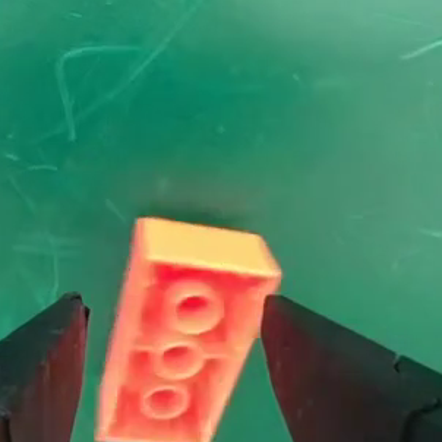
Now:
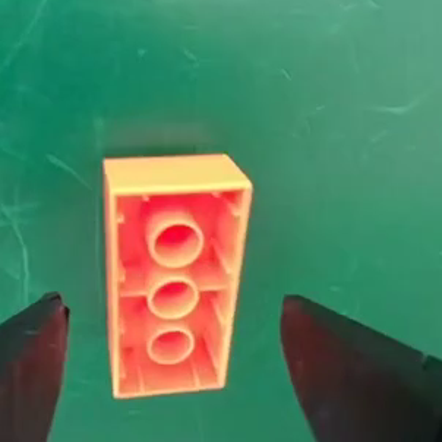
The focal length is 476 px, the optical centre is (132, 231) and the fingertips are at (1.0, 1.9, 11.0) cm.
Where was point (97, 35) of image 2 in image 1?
[184, 105]
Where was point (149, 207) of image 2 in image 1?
[178, 276]
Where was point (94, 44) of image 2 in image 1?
[178, 112]
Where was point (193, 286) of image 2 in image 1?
[200, 352]
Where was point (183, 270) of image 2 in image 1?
[194, 337]
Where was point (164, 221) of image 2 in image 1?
[188, 291]
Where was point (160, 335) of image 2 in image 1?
[157, 391]
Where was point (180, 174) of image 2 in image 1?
[215, 251]
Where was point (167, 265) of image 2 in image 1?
[181, 330]
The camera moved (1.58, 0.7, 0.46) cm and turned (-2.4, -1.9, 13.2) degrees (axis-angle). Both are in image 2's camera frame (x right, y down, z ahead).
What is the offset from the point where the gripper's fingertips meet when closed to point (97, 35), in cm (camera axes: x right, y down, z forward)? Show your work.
In image 1: (184, 105)
Lens distortion: small
Without the rotation = (184, 105) rotated by (2.4, 1.9, -13.2) degrees = (168, 73)
Parallax in x = 168 - 97 = 71 px
Pixels from centre = 168 - 132 = 36 px
Depth = (focal length · move right - pixels from centre · move ahead) / parallax = (476 · 1.58 - 36 · 0.46) / 71 = (752.08 - 16.56) / 71 = 735.52 / 71 = 10.4 cm
Right of the camera = (x - centre x) · depth / focal length = (97 - 132) · 10.4 / 476 = -0.8 cm
Down from the camera = (y - centre y) · depth / focal length = (35 - 231) · 10.4 / 476 = -4.3 cm
From the fingertips = (right, down, depth) - fingertips = (-0.8, -4.3, 10.4) - (1.0, 1.9, 11.0) = (-1.8, -6.2, -0.6) cm
Between the fingers? no
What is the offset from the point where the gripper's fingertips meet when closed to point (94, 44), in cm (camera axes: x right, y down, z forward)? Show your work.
In image 1: (178, 112)
Lens distortion: small
Without the rotation = (178, 112) rotated by (2.4, 1.9, -13.2) degrees = (163, 81)
Parallax in x = 163 - 94 = 69 px
Pixels from centre = 163 - 132 = 31 px
Depth = (focal length · move right - pixels from centre · move ahead) / parallax = (476 · 1.58 - 31 · 0.46) / 69 = (752.08 - 14.26) / 69 = 737.82 / 69 = 10.7 cm
Right of the camera = (x - centre x) · depth / focal length = (94 - 132) · 10.7 / 476 = -0.9 cm
Down from the camera = (y - centre y) · depth / focal length = (44 - 231) · 10.7 / 476 = -4.2 cm
From the fingertips = (right, down, depth) - fingertips = (-0.9, -4.2, 10.7) - (1.0, 1.9, 11.0) = (-1.9, -6.1, -0.3) cm
Between the fingers? no
